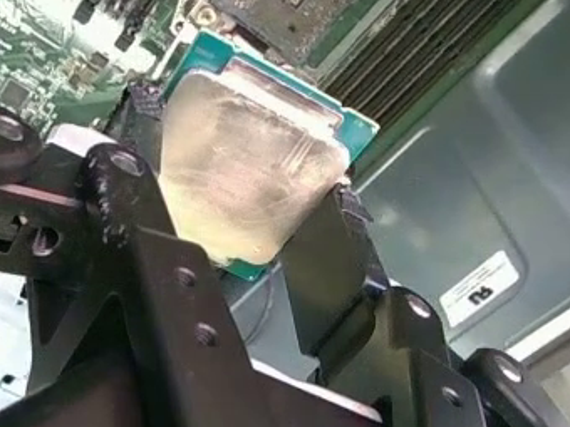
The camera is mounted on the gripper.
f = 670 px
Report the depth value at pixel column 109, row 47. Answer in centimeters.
About 29.4 cm.
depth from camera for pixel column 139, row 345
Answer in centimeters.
About 7.7 cm.
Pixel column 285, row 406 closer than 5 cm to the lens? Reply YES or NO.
NO.
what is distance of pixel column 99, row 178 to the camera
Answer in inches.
About 4.1 in.
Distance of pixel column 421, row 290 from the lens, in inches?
About 10.8 in.
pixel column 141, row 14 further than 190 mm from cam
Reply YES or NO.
YES.
